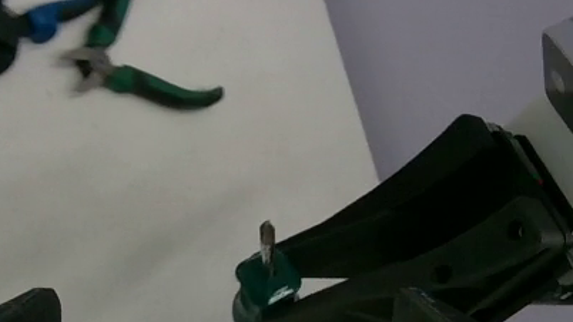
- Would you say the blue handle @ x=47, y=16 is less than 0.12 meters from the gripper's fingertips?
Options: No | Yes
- No
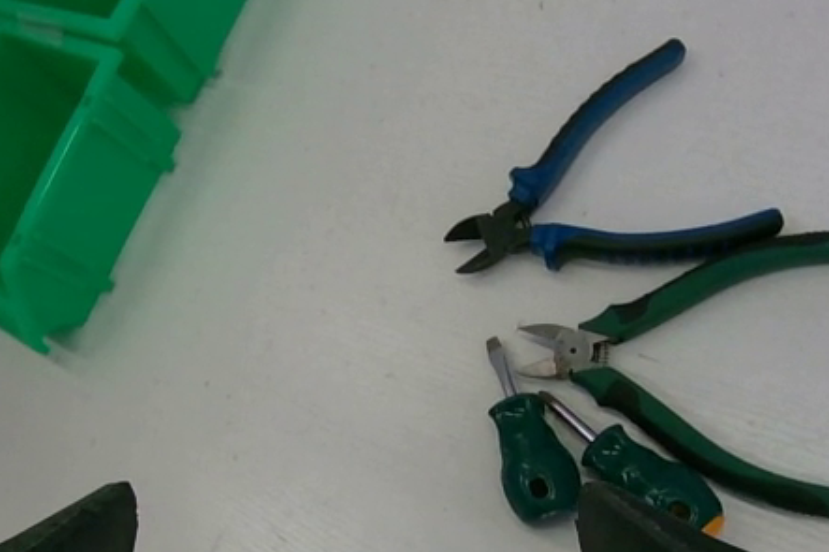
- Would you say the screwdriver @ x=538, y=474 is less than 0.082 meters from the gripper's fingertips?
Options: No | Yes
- No
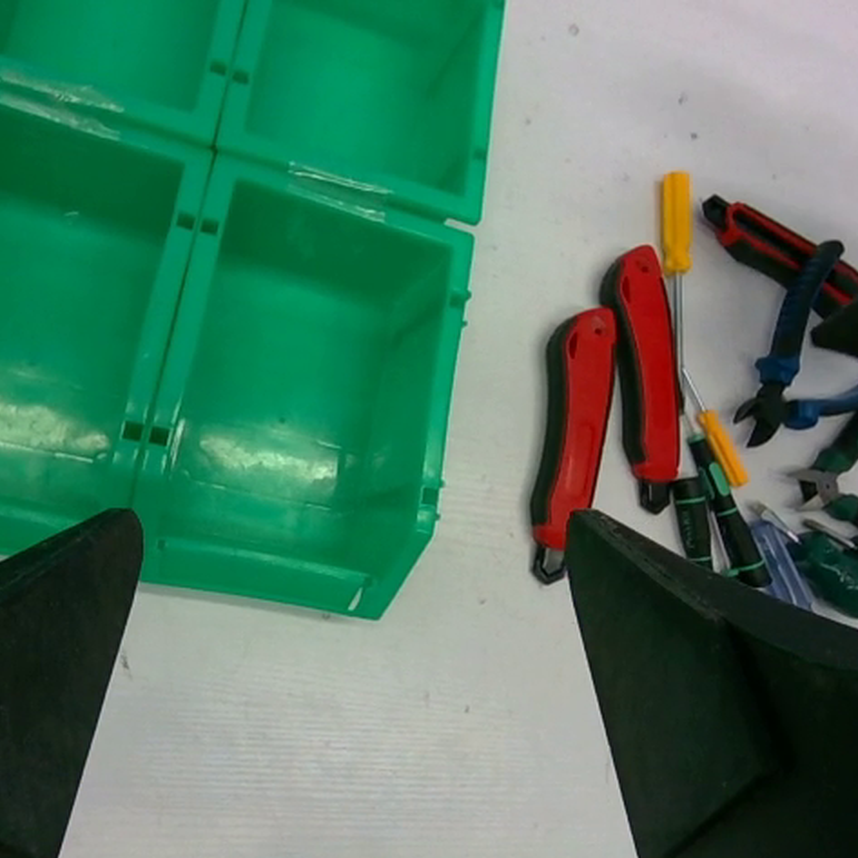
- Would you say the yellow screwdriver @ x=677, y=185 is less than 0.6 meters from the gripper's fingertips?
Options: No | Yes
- Yes
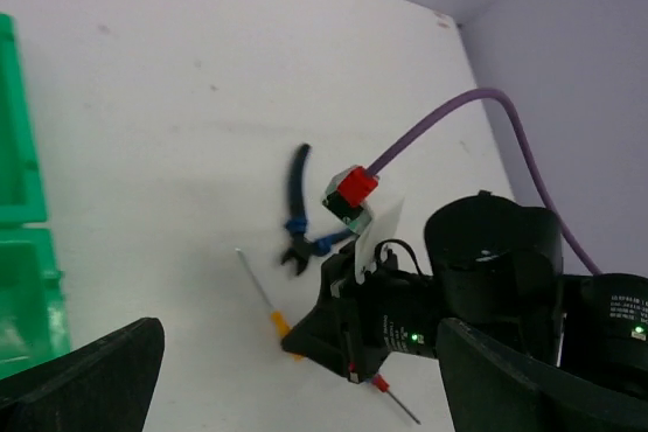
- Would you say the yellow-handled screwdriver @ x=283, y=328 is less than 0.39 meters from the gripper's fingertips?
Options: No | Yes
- Yes
